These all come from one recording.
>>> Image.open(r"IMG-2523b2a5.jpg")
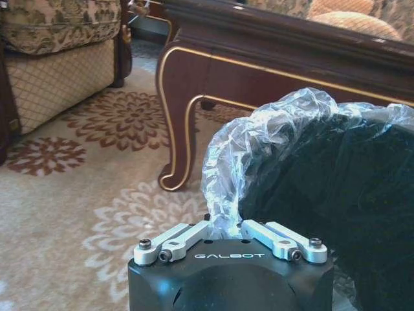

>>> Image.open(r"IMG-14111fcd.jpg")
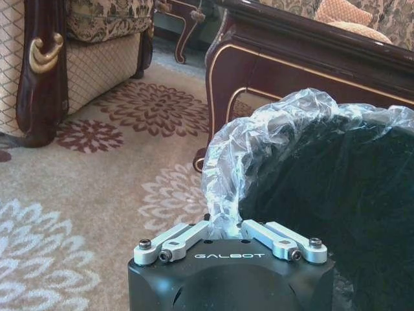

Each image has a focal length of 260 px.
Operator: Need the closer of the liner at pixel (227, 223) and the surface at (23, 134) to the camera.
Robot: the liner at pixel (227, 223)
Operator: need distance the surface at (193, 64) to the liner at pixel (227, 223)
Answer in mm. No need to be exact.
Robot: about 1995 mm
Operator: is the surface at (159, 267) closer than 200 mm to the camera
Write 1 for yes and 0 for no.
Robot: 1
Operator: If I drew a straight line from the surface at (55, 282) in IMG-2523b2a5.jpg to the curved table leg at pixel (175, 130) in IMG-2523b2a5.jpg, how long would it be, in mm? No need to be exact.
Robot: about 414 mm
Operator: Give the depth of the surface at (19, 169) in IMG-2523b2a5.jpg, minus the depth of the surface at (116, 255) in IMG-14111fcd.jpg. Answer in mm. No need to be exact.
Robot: 187 mm
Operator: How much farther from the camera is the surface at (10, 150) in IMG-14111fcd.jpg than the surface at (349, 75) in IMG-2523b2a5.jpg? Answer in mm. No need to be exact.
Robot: 175 mm
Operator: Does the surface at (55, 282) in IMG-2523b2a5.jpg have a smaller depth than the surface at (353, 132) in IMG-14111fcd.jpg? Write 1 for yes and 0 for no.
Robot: 0
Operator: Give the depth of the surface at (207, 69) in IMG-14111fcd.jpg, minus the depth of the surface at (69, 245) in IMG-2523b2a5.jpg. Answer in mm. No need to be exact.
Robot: 130 mm
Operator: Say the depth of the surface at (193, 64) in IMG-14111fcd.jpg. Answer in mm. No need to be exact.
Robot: about 2009 mm
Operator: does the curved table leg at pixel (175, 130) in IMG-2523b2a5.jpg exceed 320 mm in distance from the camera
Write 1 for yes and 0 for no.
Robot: 1
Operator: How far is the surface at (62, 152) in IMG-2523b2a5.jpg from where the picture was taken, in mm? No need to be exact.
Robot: about 819 mm
